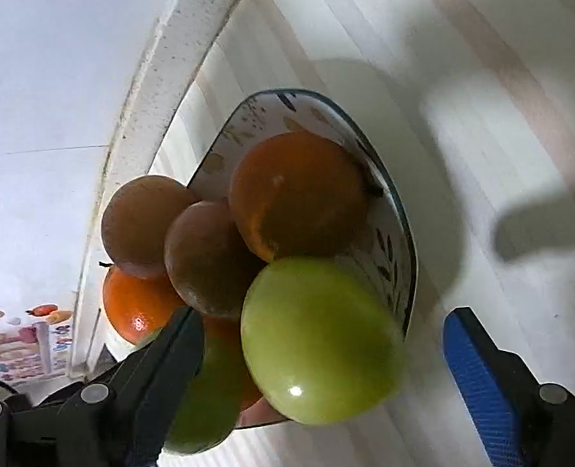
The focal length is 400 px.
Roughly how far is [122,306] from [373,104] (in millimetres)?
214

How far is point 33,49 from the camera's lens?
21.7cm

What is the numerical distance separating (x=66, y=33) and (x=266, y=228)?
0.211 metres

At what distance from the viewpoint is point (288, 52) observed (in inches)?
8.57

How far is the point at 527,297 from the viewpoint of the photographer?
0.134 meters

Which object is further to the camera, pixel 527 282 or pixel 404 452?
pixel 404 452

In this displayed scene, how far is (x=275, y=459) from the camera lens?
29.4 cm

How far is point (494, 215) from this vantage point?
5.55 inches

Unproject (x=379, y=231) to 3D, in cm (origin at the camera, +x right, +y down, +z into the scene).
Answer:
(3.7, 0.0, 15.8)

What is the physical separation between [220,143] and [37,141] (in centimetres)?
19.8

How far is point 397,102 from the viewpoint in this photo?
0.551ft

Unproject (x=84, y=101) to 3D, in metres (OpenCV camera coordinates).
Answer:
(-0.170, -0.105, 0.288)

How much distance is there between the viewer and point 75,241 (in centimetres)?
48.0

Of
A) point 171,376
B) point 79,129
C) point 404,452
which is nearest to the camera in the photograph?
point 171,376

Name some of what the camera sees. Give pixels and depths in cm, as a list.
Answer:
- green apple (322,341): 12.8 cm

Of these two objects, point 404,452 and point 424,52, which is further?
point 404,452

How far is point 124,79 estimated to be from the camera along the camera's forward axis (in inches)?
11.31

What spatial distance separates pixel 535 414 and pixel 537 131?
0.104m
